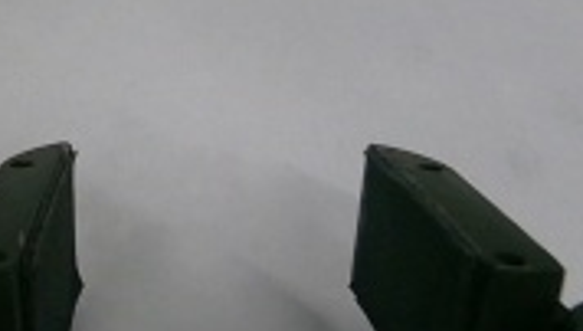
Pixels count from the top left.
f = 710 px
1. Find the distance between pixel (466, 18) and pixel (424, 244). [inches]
3.8
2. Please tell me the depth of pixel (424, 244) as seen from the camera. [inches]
3.3
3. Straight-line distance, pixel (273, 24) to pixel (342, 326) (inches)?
2.6
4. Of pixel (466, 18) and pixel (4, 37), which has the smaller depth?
pixel (4, 37)
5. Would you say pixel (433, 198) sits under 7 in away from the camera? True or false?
True.
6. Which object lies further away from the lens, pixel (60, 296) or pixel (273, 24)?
pixel (273, 24)
